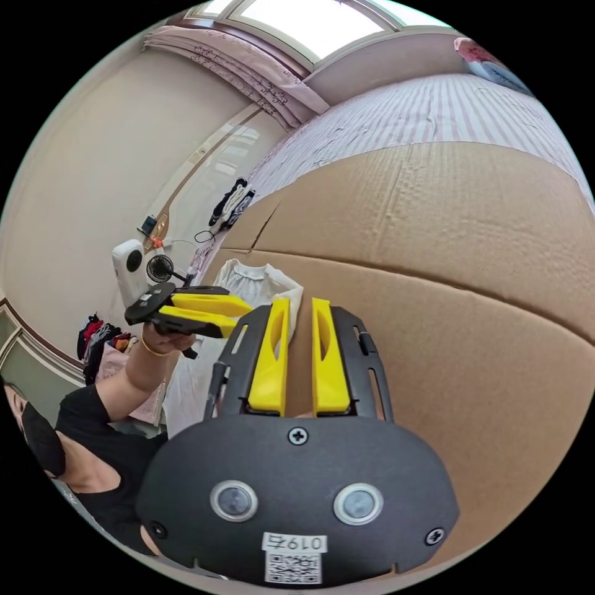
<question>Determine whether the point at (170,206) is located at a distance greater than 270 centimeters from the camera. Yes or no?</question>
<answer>No</answer>
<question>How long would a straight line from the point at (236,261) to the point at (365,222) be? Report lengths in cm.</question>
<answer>I get 41.0 centimeters.</answer>
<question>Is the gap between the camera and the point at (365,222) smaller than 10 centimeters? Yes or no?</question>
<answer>No</answer>
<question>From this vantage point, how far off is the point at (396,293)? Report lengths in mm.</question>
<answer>Around 163 millimeters.</answer>
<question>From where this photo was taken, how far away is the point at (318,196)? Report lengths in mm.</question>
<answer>Maybe 359 millimeters.</answer>
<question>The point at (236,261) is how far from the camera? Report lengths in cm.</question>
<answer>About 51.7 centimeters.</answer>
